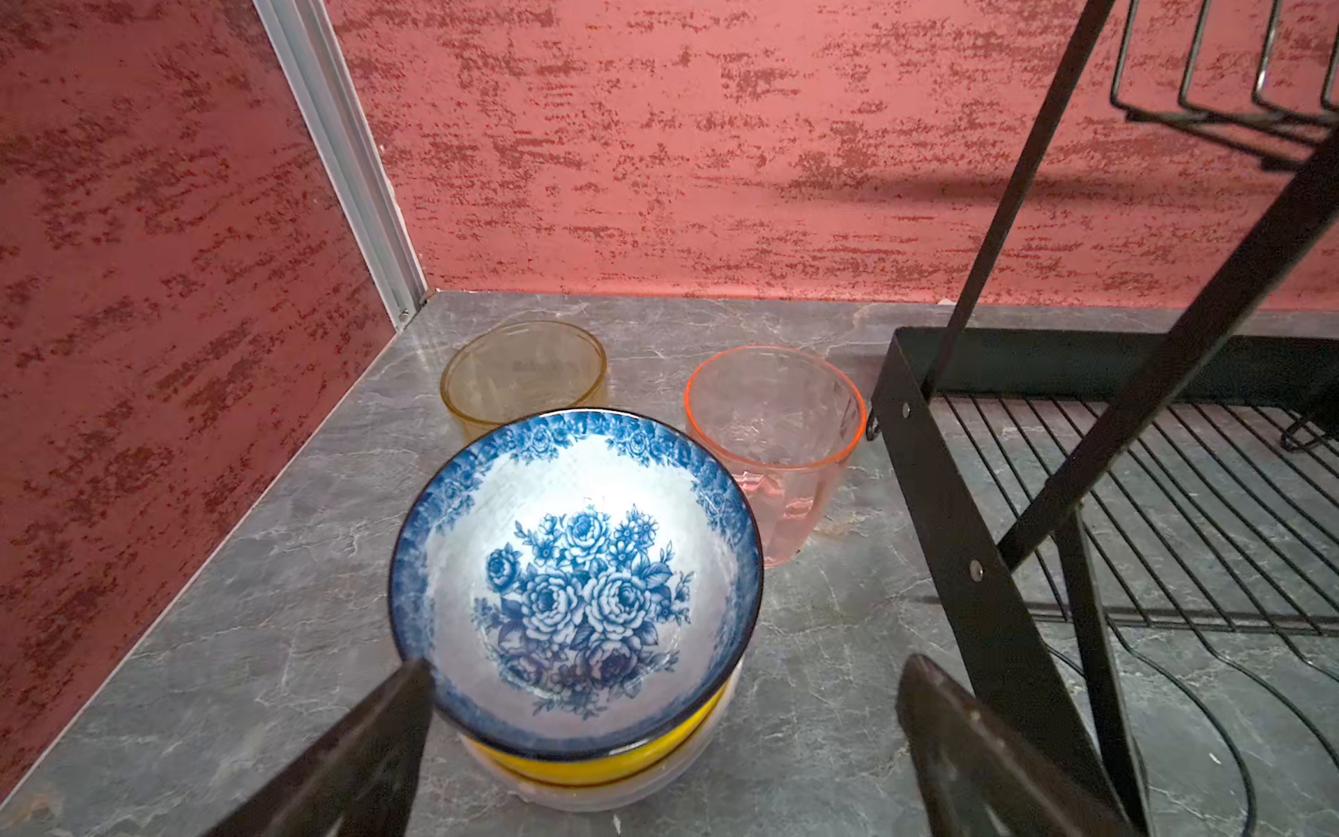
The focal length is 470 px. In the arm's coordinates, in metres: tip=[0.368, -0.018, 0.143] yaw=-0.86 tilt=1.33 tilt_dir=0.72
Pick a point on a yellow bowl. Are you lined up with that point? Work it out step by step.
Yellow bowl: at (611, 768)
Where the gripper would land if lowered vertically: (662, 756)
Error right in the picture ≈ -0.015 m
Error up in the picture ≈ 0.001 m
Picture right, in the arm's axes = (cos(yaw), sin(yaw)) = (cos(-0.86), sin(-0.86)) = (0.652, -0.758)
Picture up, in the arm's axes = (-sin(yaw), cos(yaw)) = (0.758, 0.652)
Move = error right × picture right + error up × picture up = -0.015 × (0.652, -0.758) + 0.001 × (0.758, 0.652) = (-0.009, 0.012) m
Goal = tip + move = (0.368, -0.018) + (-0.009, 0.012) = (0.359, -0.006) m
Distance to move = √((-0.009)² + 0.012²) = 0.015 m
Lined up (within 0.02 m)? 0.015 < 0.02, so yes
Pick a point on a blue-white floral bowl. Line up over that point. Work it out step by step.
Blue-white floral bowl: at (579, 559)
Where the gripper would land if lowered vertically: (662, 756)
Error right in the picture ≈ -0.036 m
Error up in the picture ≈ 0.077 m
Picture right, in the arm's axes = (cos(yaw), sin(yaw)) = (cos(-0.86), sin(-0.86)) = (0.652, -0.758)
Picture up, in the arm's axes = (-sin(yaw), cos(yaw)) = (0.758, 0.652)
Move = error right × picture right + error up × picture up = -0.036 × (0.652, -0.758) + 0.077 × (0.758, 0.652) = (0.035, 0.077) m
Goal = tip + move = (0.368, -0.018) + (0.035, 0.077) = (0.403, 0.059) m
Distance to move = √(0.035² + 0.077²) = 0.085 m
Lined up to begin with (within 0.02 m)? 0.085 ≥ 0.02, so no
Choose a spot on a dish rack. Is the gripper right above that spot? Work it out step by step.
Dish rack: at (1215, 524)
Where the gripper would land if lowered vertically: (662, 756)
Error right in the picture ≈ 0.309 m
Error up in the picture ≈ 0.122 m
Picture right, in the arm's axes = (cos(yaw), sin(yaw)) = (cos(-0.86), sin(-0.86)) = (0.652, -0.758)
Picture up, in the arm's axes = (-sin(yaw), cos(yaw)) = (0.758, 0.652)
Move = error right × picture right + error up × picture up = 0.309 × (0.652, -0.758) + 0.122 × (0.758, 0.652) = (0.294, -0.155) m
Goal = tip + move = (0.368, -0.018) + (0.294, -0.155) = (0.662, -0.173) m
Distance to move = √(0.294² + (-0.155)²) = 0.332 m
Lined up (within 0.02 m)? 0.332 ≥ 0.02, so no
